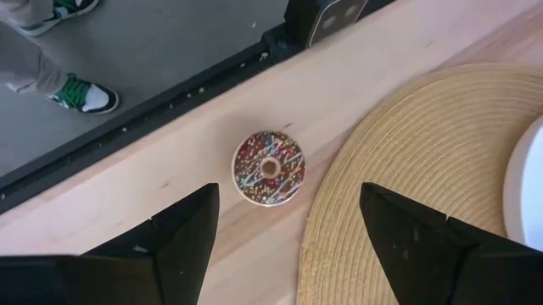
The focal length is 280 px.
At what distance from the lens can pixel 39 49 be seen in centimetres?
78.4

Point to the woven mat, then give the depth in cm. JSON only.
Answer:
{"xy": [407, 161], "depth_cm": 20.6}

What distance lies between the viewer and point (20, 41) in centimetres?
71.6

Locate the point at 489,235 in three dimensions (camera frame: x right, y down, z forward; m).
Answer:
(0.052, 0.020, 0.065)

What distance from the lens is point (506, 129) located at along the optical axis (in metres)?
0.222

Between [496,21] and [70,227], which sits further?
[496,21]

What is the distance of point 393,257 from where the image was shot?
0.085 meters

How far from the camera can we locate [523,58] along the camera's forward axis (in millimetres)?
235

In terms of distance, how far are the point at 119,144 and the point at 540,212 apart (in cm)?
32.0

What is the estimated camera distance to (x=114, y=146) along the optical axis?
0.178 metres

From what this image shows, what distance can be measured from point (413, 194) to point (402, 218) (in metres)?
0.143

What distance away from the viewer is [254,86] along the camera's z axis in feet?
0.645

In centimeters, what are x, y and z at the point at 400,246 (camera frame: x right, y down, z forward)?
(3.8, 2.8, 8.1)

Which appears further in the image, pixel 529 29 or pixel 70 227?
pixel 529 29

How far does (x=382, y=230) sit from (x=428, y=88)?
17.1cm

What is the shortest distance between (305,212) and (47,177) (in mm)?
167

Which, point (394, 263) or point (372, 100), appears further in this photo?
point (372, 100)

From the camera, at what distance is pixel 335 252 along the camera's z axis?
19.1 centimetres

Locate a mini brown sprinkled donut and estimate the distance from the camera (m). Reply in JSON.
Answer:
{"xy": [270, 168], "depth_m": 0.175}
